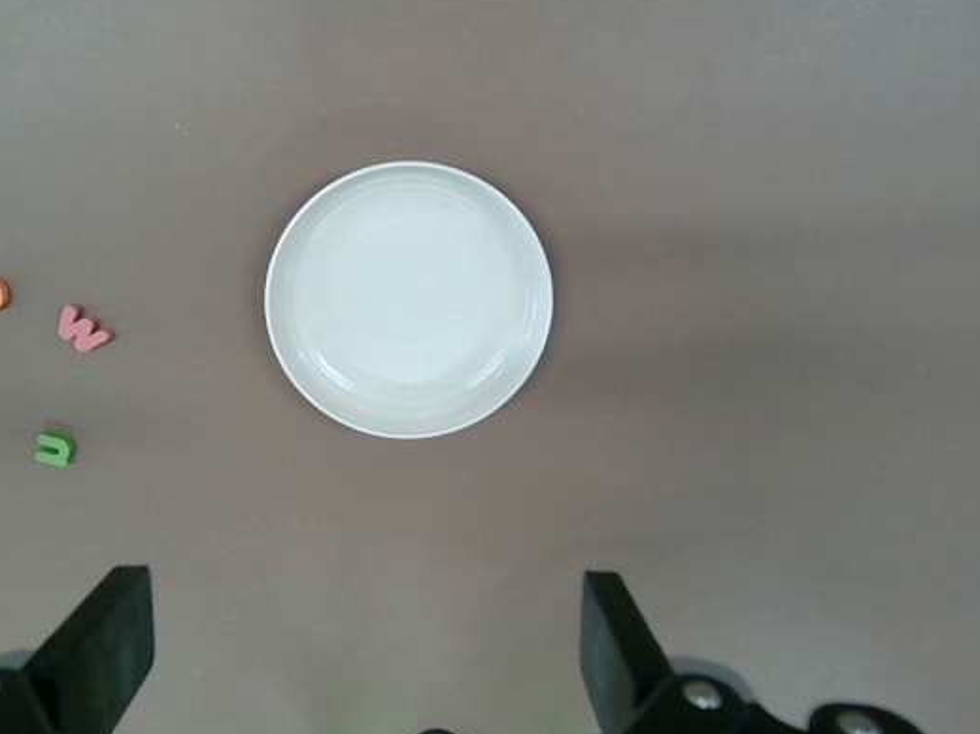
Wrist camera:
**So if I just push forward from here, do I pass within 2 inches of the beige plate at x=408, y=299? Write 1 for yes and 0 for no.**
1

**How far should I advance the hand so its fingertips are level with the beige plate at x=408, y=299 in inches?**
roughly 14.4 inches

